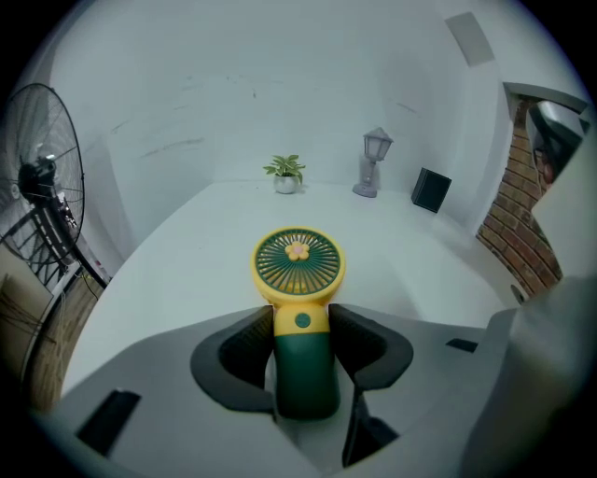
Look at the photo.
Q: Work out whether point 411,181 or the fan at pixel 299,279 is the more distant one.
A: Point 411,181
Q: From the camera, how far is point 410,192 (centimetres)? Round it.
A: 45 cm
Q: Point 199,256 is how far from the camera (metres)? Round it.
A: 0.16 m
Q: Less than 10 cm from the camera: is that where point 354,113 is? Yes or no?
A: No
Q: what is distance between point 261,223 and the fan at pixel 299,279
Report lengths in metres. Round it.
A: 0.14 m
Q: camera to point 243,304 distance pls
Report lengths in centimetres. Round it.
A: 12 cm
